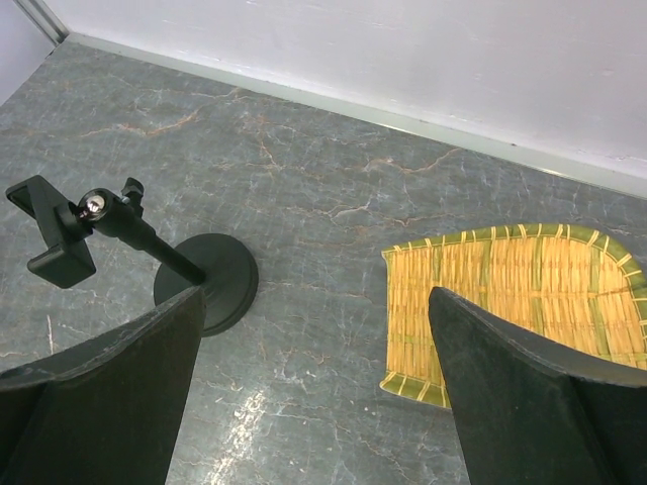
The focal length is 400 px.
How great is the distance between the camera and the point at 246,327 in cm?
39.2

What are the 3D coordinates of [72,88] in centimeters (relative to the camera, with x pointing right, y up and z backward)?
(-38.9, 24.2, -60.9)

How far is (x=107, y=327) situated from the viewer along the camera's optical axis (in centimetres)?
42.0

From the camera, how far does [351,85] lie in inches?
19.22

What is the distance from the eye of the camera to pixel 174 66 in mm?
589

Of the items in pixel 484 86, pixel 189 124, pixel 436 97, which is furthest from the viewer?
pixel 189 124

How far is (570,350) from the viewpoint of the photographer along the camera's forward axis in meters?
0.09

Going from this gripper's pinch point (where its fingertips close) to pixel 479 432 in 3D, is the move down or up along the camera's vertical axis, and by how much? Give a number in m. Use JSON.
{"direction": "down", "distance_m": 0.030}

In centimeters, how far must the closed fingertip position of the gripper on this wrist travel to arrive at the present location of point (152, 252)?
22.1

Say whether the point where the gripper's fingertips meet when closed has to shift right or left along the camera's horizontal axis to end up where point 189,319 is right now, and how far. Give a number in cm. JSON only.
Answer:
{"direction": "left", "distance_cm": 4.3}

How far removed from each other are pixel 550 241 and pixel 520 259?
0.095 feet

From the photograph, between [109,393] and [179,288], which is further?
[179,288]

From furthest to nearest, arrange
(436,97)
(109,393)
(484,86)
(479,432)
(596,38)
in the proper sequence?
(436,97)
(484,86)
(596,38)
(479,432)
(109,393)

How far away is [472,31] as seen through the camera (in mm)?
357

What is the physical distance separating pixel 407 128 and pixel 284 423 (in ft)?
1.12

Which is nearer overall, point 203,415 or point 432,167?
point 203,415

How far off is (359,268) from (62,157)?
45.1 centimetres

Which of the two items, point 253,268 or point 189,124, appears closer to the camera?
point 253,268

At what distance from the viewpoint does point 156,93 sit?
567mm

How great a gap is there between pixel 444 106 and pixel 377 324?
0.26 metres

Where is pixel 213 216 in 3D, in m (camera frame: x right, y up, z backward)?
(-0.125, 0.031, -0.456)

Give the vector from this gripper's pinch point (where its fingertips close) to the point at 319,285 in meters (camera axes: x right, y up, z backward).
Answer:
(0.000, -0.022, -0.249)

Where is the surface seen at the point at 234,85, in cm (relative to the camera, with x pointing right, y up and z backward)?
(-12.1, 21.9, -54.5)

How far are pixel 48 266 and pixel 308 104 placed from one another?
36.3cm

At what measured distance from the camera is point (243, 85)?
0.55m

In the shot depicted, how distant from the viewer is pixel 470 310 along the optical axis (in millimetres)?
115

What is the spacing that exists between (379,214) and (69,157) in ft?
1.44
